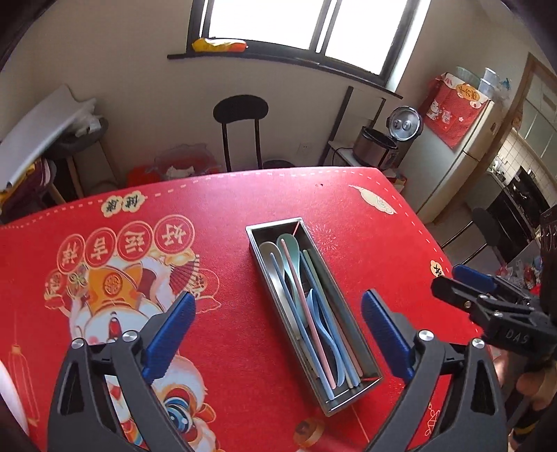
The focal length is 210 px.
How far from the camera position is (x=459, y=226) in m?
2.009

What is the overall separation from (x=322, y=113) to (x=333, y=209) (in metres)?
1.037

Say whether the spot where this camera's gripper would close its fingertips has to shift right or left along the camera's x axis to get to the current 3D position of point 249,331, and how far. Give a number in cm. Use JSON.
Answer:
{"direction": "left", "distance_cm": 3.7}

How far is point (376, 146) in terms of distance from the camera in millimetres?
1099

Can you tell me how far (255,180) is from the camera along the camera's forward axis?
45.5 cm

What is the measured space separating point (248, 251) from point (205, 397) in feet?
0.760

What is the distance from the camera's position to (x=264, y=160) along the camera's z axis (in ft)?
4.427

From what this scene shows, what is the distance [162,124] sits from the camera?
875 mm

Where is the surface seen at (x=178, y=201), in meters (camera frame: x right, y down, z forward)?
(-0.188, -0.058, 0.377)

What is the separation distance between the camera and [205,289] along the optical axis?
28.9 cm

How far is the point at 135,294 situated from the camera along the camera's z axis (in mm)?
255

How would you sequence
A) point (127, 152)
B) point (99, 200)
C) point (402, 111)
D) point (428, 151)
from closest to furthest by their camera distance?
1. point (99, 200)
2. point (127, 152)
3. point (402, 111)
4. point (428, 151)

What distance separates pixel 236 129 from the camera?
3.570 ft

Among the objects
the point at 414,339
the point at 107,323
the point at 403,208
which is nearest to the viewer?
the point at 414,339

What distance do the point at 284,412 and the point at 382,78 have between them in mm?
1906

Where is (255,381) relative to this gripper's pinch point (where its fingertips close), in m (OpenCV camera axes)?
(-0.027, 0.156, 0.093)

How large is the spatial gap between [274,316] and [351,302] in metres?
0.129

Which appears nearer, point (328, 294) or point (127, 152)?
point (328, 294)

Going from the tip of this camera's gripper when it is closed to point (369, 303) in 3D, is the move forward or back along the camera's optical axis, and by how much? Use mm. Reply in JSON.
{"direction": "back", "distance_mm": 28}

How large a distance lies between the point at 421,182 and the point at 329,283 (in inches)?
67.51

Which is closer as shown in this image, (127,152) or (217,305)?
(217,305)

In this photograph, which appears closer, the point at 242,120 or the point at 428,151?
the point at 242,120

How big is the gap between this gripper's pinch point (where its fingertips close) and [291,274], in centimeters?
18.0

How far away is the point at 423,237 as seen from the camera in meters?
0.466

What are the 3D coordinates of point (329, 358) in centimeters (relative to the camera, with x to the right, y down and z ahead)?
(7.5, 18.0, 25.8)

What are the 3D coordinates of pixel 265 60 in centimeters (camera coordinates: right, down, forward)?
(-5.6, -84.2, 80.3)

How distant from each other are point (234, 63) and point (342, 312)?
108.0cm
